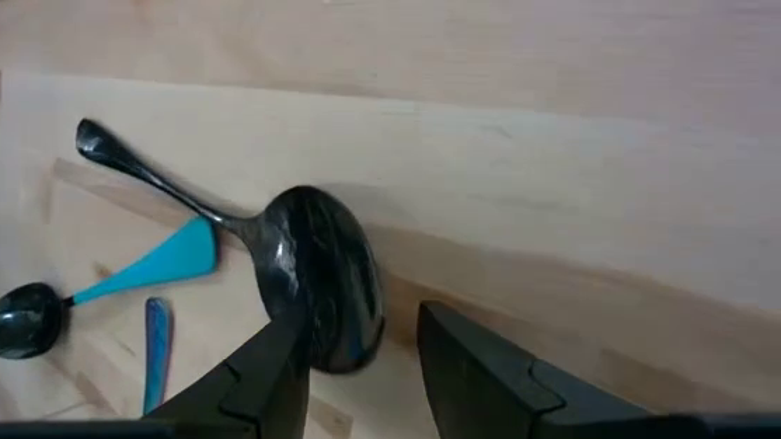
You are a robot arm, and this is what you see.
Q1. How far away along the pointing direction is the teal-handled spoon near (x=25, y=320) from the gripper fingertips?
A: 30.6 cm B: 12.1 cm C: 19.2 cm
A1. B: 12.1 cm

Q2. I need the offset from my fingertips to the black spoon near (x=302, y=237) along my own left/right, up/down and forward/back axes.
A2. 1.8 cm to the left; 1.5 cm up; 2.3 cm forward.

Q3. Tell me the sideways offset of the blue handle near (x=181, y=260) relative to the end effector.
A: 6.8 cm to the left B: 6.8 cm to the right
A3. A: 6.8 cm to the left

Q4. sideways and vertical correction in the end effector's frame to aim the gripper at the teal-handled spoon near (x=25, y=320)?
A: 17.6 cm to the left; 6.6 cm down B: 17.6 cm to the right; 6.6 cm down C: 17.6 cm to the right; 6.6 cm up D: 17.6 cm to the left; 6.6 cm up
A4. A: 17.6 cm to the left; 6.6 cm down

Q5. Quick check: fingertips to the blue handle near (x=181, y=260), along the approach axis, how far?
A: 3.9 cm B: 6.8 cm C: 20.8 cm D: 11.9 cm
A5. B: 6.8 cm

